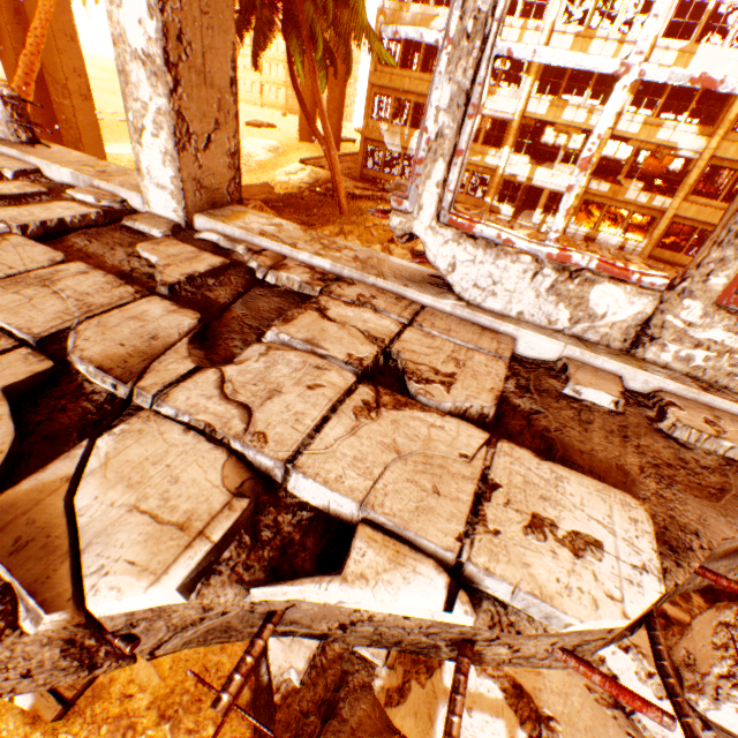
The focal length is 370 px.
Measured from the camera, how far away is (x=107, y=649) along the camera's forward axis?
0.91 m

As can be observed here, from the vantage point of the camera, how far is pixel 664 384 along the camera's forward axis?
184 centimetres

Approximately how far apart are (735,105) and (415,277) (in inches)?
1060

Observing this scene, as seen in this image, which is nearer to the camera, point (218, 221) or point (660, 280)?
point (660, 280)

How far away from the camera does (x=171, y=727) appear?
121 inches

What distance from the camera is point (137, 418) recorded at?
47.4 inches

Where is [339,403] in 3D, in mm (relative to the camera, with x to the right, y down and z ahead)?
(-109, 126, 1367)

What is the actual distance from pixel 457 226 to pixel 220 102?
5.96ft

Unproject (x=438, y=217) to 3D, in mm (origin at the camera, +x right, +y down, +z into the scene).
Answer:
(393, -854, 2078)

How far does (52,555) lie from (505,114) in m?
28.2

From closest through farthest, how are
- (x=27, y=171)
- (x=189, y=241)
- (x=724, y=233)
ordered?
(x=724, y=233) → (x=189, y=241) → (x=27, y=171)

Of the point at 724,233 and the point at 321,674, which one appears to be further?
the point at 321,674

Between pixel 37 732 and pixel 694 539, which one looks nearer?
pixel 694 539

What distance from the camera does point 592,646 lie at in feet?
3.45

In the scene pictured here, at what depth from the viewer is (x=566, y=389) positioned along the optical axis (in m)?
1.80

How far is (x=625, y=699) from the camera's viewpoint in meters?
1.00

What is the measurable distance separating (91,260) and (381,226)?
14517mm

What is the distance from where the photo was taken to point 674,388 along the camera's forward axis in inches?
72.2

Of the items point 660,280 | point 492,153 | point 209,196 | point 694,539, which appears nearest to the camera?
point 694,539

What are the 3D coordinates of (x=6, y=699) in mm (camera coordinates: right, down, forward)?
(-2816, 2565, 2865)

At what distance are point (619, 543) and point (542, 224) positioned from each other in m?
26.0

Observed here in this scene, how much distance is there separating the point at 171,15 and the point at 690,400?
336 cm

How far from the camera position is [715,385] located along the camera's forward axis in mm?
1875
